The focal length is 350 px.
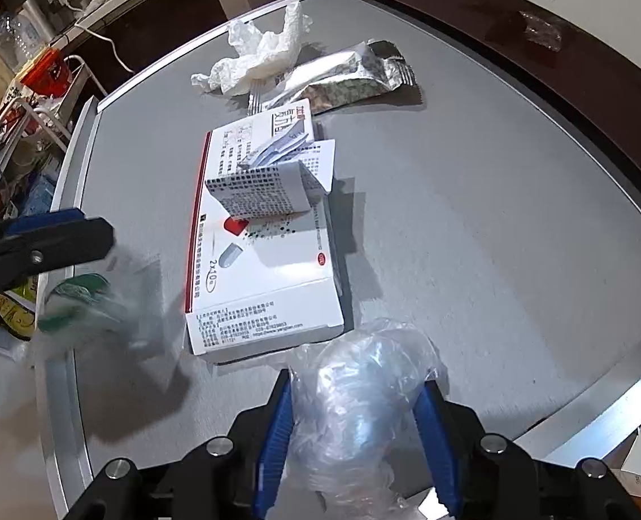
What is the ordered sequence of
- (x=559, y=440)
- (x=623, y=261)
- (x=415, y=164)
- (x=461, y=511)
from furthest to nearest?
1. (x=415, y=164)
2. (x=623, y=261)
3. (x=559, y=440)
4. (x=461, y=511)

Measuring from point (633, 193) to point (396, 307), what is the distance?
0.499 feet

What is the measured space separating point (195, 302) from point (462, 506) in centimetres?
12.9

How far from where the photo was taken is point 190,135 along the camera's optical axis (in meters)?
0.255

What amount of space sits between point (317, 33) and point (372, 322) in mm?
297

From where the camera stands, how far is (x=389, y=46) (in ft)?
0.681

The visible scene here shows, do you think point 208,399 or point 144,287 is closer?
point 208,399

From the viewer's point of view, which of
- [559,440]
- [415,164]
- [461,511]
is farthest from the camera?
[415,164]

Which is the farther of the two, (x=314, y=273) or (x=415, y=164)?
(x=415, y=164)

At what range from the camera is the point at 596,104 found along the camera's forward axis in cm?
12.8

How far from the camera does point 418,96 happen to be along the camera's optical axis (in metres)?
0.205

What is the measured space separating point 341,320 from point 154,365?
10.6 centimetres

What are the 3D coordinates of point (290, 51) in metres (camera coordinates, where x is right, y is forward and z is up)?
(-0.026, 0.225, 0.156)

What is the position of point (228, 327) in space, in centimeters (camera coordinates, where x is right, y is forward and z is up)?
(-3.9, 14.0, -2.7)

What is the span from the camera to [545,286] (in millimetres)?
127

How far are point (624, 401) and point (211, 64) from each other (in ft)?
1.413

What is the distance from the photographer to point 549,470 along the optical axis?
0.188 feet

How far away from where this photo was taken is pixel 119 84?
1.030 meters

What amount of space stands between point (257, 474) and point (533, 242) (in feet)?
0.476

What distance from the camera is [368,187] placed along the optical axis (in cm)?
17.7

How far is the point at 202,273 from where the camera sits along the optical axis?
15.2 centimetres

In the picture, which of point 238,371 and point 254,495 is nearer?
point 254,495

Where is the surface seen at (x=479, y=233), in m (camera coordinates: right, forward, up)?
(0.072, 0.148, 0.013)
